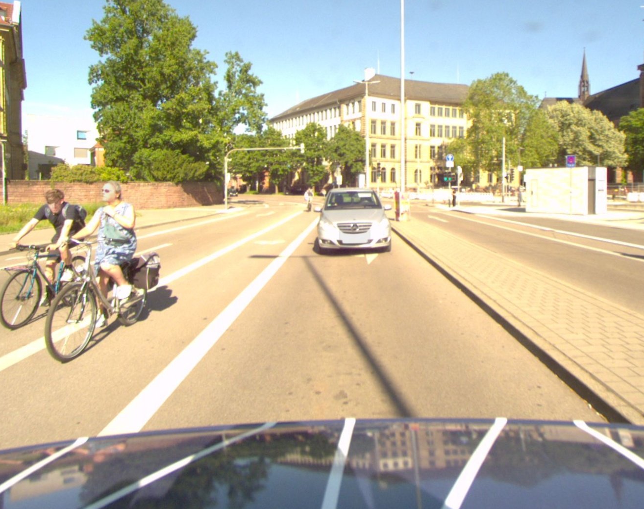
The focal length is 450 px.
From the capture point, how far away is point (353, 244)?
1013cm

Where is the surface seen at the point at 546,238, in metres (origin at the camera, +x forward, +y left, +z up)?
(14.62, -7.60, 0.55)

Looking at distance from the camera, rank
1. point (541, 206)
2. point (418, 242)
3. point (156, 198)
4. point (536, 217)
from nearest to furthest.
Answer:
point (418, 242) < point (536, 217) < point (541, 206) < point (156, 198)

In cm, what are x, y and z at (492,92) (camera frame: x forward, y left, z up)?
(6708, -2752, 2573)

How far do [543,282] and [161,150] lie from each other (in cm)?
3777

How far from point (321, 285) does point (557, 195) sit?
2294 centimetres

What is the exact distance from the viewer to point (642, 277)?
8.04 metres

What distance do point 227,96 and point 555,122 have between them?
5414cm

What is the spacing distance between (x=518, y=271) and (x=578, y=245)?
248 inches

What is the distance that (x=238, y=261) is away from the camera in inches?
438

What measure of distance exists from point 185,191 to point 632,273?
124ft

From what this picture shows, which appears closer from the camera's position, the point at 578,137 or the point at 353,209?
the point at 353,209

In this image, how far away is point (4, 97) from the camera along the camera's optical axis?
38.4 meters

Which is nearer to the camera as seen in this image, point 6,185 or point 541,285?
point 541,285

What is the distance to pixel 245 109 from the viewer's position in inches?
1666

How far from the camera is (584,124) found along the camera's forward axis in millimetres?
70228

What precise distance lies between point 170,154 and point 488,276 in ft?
117

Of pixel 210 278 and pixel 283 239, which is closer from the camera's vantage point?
pixel 210 278

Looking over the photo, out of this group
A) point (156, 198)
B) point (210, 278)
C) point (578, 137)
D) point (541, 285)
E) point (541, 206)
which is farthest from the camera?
point (578, 137)

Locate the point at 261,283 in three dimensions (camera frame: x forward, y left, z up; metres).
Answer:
(8.41, 1.07, -0.49)

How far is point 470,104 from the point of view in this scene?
7049 cm

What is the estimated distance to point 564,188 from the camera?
25.2m

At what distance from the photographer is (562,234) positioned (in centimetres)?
1586
